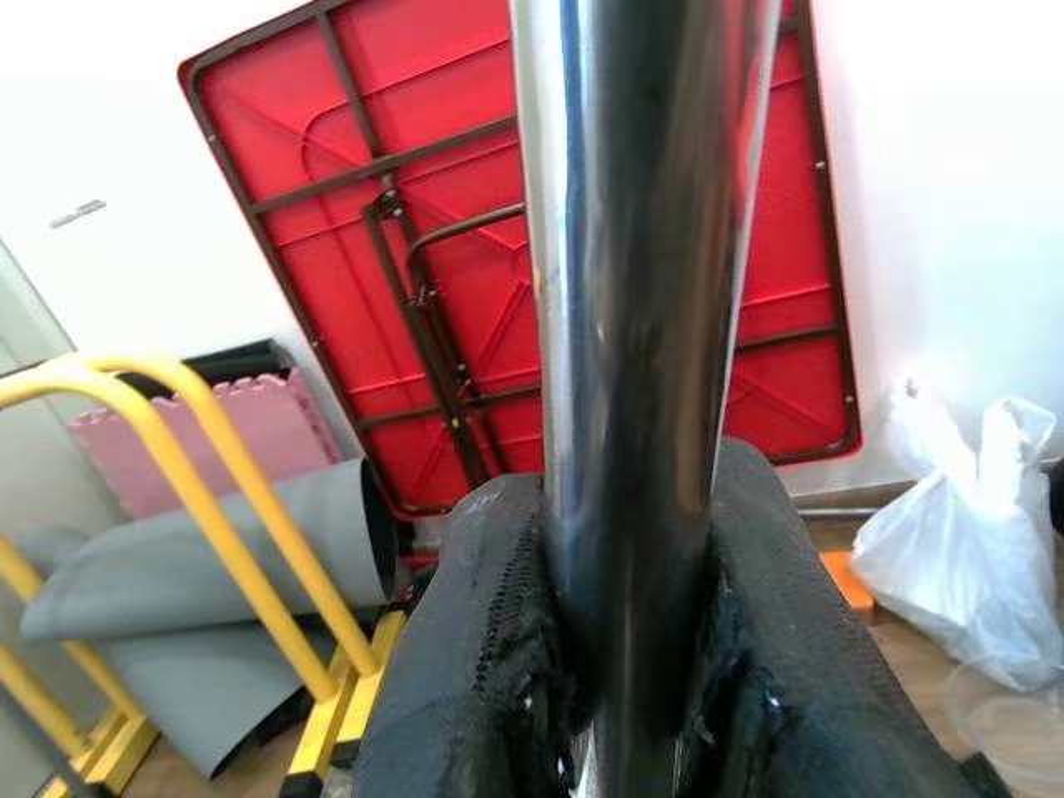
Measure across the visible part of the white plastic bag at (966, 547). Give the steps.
Physical span ≈ 33.4 cm
Endpoints: (951, 653), (986, 409)
Span in the image = √((986 − 951)² + (653 − 409)²) = 246 px
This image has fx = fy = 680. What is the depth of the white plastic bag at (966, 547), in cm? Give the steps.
Depth = focal length × physical span ÷ span in the image = 680 × 33.4 ÷ 246 = 92.3 cm
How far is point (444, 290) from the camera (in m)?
1.092
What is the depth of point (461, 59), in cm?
93.5
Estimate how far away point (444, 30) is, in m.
0.925
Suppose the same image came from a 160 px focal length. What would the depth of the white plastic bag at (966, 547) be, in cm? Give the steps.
Depth = focal length × physical span ÷ span in the image = 160 × 33.4 ÷ 246 = 21.7 cm
